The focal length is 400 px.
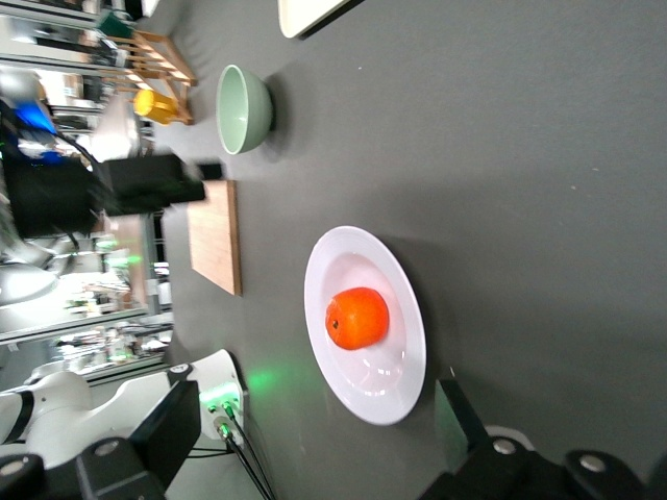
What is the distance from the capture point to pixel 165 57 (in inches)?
38.85

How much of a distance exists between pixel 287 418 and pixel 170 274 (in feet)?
2.763

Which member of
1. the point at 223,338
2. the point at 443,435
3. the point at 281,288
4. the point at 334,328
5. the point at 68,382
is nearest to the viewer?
the point at 443,435

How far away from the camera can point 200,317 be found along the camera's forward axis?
3.686ft

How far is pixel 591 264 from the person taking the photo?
271 mm

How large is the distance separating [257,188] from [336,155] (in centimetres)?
24.3

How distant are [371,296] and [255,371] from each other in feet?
1.555

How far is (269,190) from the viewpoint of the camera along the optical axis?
66.6 cm

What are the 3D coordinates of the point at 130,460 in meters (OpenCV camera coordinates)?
(-0.054, 0.055, 0.104)

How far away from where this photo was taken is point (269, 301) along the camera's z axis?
0.721 meters

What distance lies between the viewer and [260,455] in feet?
2.823

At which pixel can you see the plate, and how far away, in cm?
(392, 385), 42.4 cm

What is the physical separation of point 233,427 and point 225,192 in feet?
1.669

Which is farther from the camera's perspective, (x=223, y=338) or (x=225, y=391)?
(x=223, y=338)

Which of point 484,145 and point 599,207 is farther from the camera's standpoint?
point 484,145

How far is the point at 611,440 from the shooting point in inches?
10.77

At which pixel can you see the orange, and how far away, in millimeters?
(357, 318), 420 millimeters

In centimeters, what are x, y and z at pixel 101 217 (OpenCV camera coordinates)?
(-19.3, -2.8, 32.8)

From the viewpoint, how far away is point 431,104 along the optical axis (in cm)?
36.6
